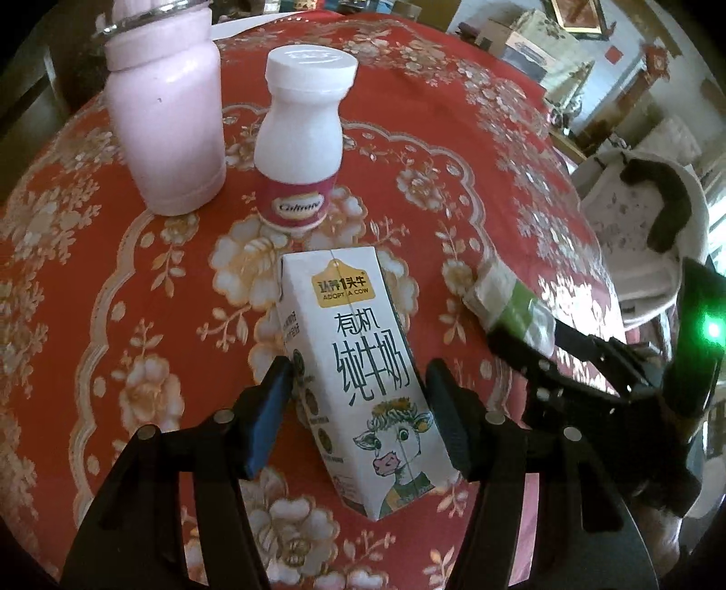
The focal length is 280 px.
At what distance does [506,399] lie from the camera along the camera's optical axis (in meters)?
0.16

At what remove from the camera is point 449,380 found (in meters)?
0.10

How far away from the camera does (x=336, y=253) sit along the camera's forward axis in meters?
0.13

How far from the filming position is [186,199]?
0.14 meters

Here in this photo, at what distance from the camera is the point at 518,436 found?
0.213 feet

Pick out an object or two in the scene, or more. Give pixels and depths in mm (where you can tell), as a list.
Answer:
- pink label (296, 204): 144 mm
- white cushioned chair (644, 227)
- red floral tablecloth (114, 317)
- white milk carton (363, 362): 107 mm
- pink flask (165, 118): 90 mm

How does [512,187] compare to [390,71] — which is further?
[390,71]

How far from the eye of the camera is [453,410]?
0.08 metres

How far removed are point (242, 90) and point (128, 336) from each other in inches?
10.95

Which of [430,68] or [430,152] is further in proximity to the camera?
[430,68]

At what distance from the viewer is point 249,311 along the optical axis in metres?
0.14

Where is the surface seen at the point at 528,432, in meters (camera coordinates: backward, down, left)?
(-0.070, 0.044, -0.055)

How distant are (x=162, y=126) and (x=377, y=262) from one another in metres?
0.13

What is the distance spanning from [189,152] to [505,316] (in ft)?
0.70

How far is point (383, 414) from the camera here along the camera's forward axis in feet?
0.33

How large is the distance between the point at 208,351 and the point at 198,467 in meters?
0.09

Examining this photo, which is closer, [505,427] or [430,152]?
[505,427]

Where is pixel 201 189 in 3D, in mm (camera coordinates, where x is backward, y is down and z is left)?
(-148, -68, 100)
